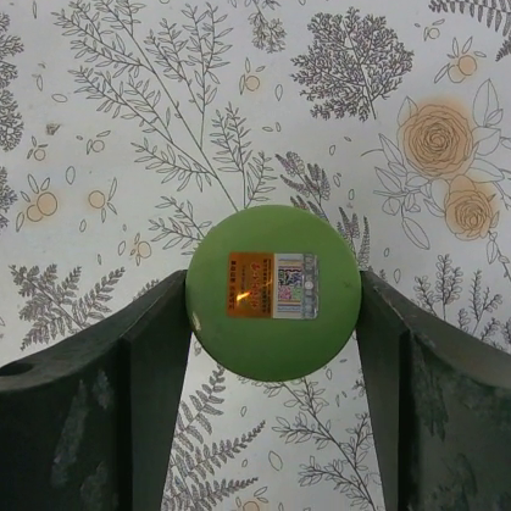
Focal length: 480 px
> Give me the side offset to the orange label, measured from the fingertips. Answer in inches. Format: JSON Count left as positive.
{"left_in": 0.2}
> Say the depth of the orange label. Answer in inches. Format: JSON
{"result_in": 5.3}
